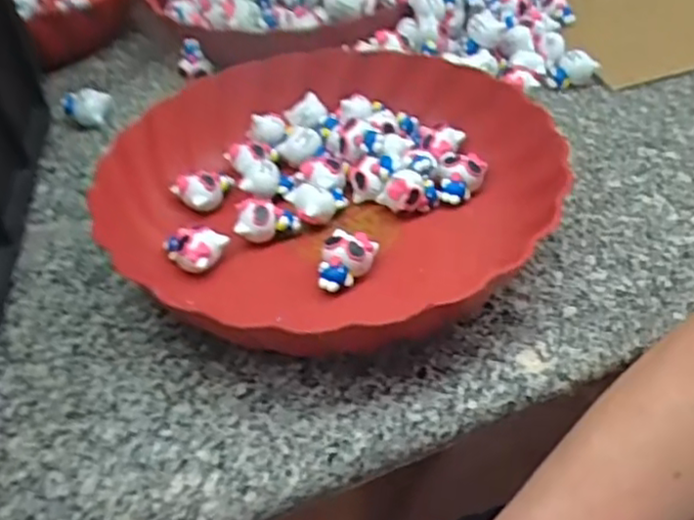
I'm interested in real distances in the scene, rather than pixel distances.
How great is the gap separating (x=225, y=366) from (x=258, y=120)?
0.580 feet

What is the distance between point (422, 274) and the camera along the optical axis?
380 millimetres

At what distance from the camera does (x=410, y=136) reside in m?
0.452

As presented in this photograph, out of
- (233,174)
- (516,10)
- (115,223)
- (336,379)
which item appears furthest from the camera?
(516,10)

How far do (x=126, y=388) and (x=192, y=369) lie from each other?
1.22 inches

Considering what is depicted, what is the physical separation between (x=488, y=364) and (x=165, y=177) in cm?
22.2

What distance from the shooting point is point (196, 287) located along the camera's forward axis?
383mm

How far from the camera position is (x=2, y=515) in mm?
294

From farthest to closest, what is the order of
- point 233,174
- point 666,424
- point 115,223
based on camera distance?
point 233,174
point 115,223
point 666,424

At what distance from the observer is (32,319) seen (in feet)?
1.239

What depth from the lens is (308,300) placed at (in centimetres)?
37.0

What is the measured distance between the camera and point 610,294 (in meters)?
0.363

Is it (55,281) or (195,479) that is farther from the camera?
(55,281)

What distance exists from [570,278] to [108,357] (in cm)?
23.6

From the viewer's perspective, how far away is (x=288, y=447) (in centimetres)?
30.8

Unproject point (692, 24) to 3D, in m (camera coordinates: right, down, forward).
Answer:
(0.439, -0.299, 0.920)

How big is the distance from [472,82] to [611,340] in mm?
192

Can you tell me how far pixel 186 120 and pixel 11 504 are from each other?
0.822 ft

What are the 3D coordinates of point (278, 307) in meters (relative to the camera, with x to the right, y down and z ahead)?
(-0.035, 0.024, 0.368)

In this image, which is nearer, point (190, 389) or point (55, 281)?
point (190, 389)

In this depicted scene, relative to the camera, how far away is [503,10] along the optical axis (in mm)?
534

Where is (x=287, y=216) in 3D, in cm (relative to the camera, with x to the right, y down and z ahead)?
(-3.3, -2.4, 40.3)
